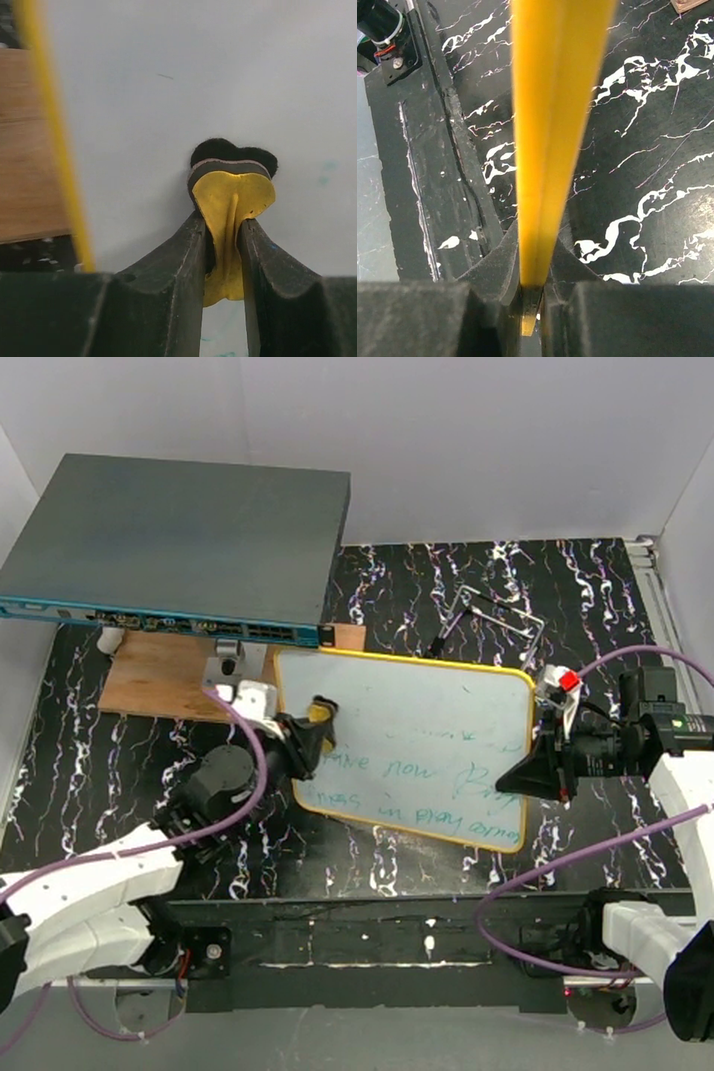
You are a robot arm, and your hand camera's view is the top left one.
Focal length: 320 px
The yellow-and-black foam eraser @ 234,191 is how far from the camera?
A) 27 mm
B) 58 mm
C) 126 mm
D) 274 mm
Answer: C) 126 mm
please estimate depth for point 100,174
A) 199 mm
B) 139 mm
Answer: B) 139 mm
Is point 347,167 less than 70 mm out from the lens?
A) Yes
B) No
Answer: B) No
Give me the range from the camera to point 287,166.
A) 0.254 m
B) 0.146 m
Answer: B) 0.146 m
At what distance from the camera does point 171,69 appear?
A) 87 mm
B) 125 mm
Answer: B) 125 mm
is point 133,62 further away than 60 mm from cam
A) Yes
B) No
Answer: A) Yes
